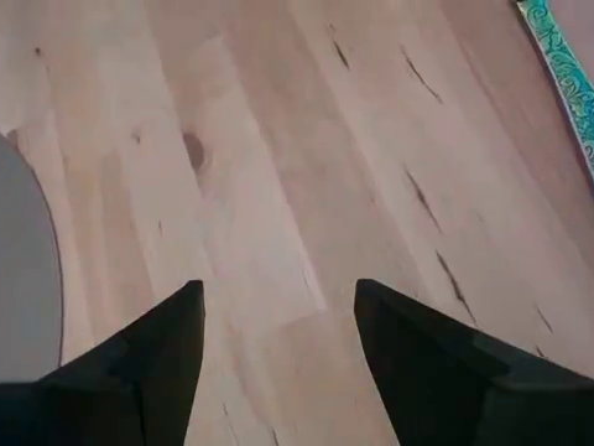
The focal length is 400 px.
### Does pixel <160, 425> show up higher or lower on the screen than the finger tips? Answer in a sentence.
Pixel <160, 425> is lower in the image.

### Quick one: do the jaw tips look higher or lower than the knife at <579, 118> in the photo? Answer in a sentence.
The jaw tips are lower in the photo.

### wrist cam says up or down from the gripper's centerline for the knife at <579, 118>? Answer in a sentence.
In the wrist camera image, pointing straight at the knife at <579, 118> requires the gripper to move up.

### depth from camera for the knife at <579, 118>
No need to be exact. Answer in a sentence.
In this image, the depth of the knife at <579, 118> is roughly 17cm.

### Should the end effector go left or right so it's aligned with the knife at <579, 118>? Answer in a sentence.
The knife at <579, 118> is positioned to the gripper's right.

